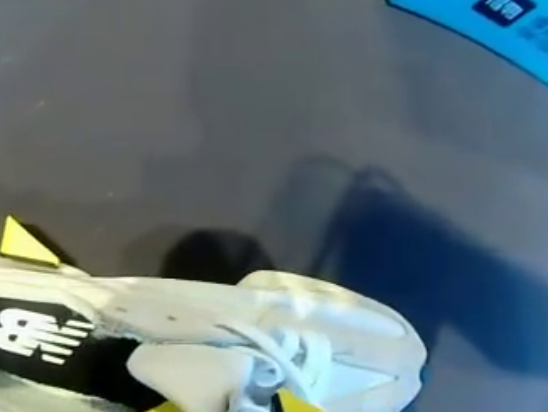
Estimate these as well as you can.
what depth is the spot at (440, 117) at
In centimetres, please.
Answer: 28.8 centimetres
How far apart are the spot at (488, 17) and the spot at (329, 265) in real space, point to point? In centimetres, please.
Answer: 31.5 centimetres
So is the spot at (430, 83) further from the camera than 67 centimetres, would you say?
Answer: no
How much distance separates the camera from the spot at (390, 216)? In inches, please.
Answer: 10.0 inches
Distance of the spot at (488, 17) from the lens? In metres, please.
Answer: 0.287 metres
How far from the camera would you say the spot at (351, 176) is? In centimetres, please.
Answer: 25.1 centimetres
